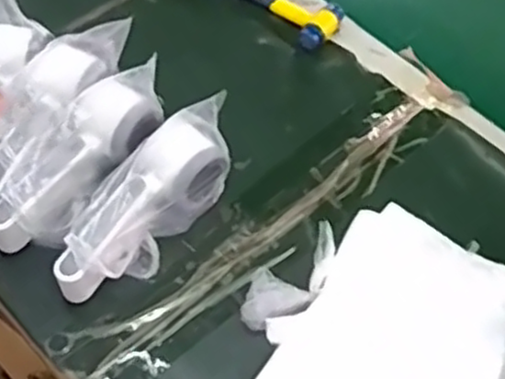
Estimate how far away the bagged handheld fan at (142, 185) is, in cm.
55.4
